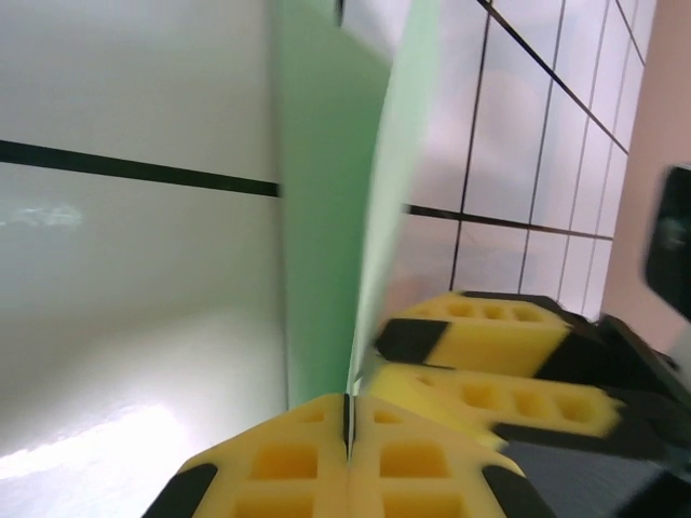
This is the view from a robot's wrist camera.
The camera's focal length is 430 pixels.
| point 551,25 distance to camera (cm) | 26.3 |
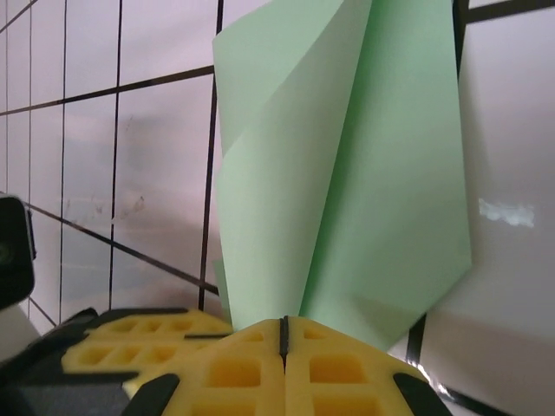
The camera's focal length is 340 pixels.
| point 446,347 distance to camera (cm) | 9.3 |
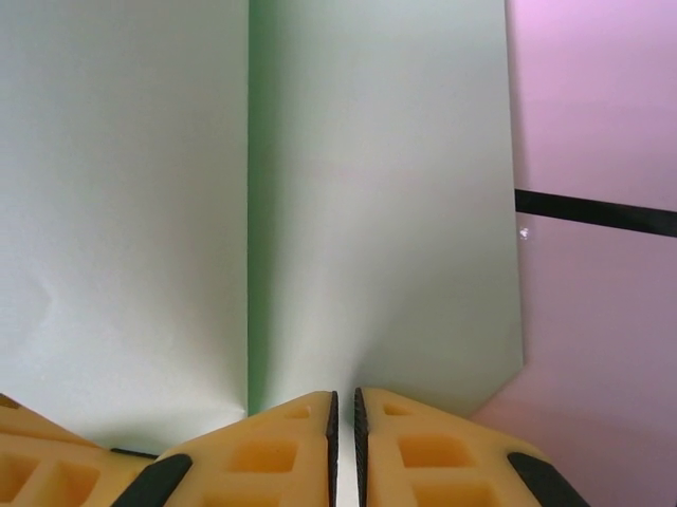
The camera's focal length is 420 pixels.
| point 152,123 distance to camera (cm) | 7.9 |
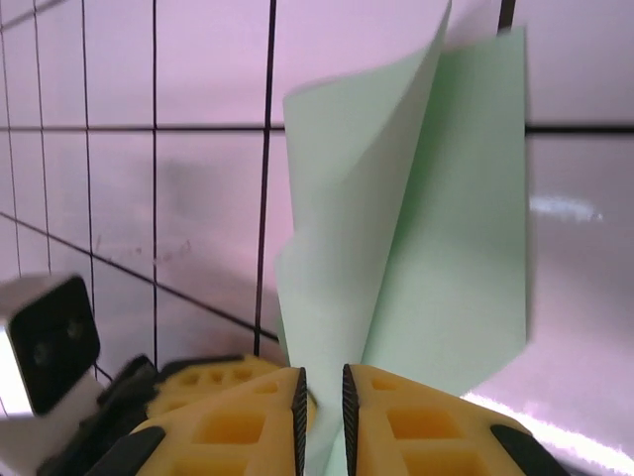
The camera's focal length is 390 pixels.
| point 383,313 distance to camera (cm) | 15.4 |
